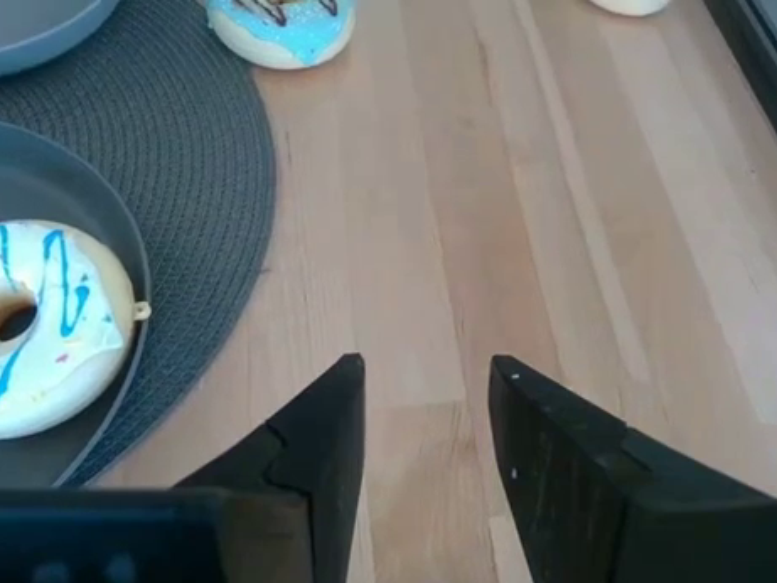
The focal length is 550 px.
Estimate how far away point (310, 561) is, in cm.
6.7
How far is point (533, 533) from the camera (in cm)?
8.4
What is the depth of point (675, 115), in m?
0.345
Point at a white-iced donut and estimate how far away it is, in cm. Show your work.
Pixel: (287, 34)
Edge pixels: (218, 34), (351, 34)
Span in the image = 351 − 218 = 133 px
Actual span ≈ 7.4 cm
Depth = focal length × actual span / span in the image = 550 × 7.4 / 133 = 30.6 cm
